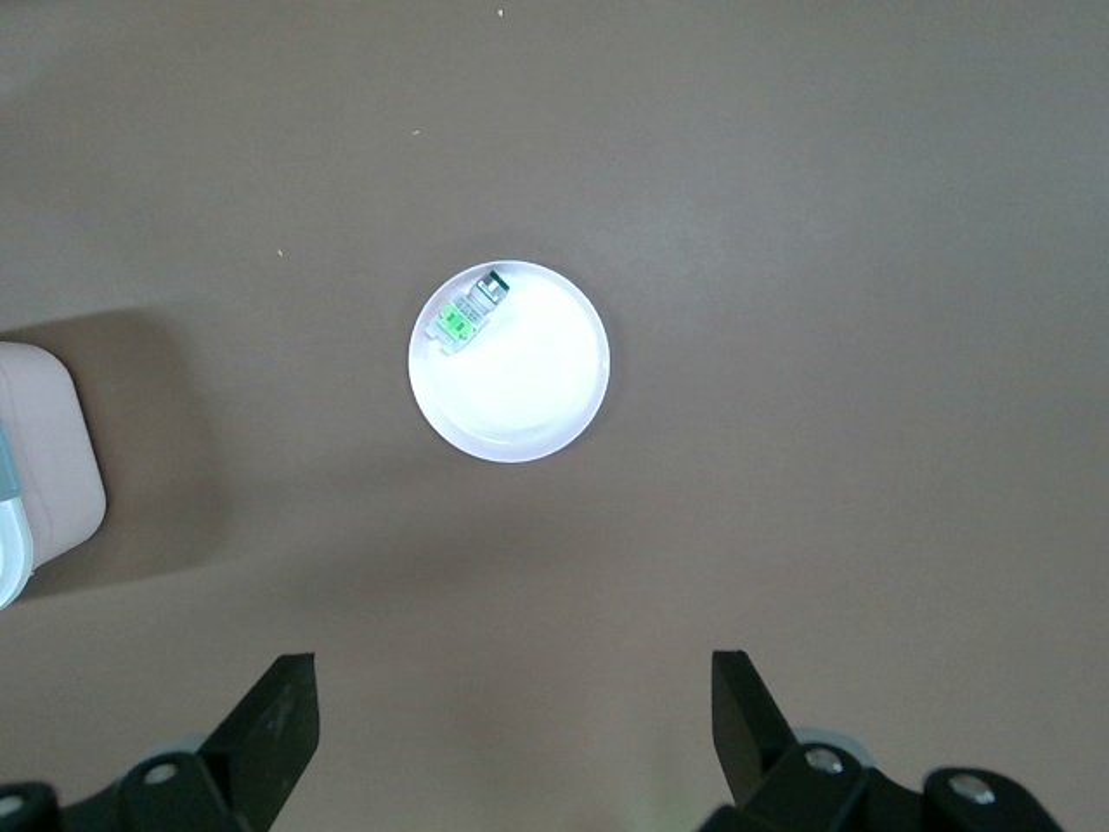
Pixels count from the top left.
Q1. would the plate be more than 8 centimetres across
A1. yes

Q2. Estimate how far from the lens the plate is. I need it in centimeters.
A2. Roughly 63.4 centimetres.

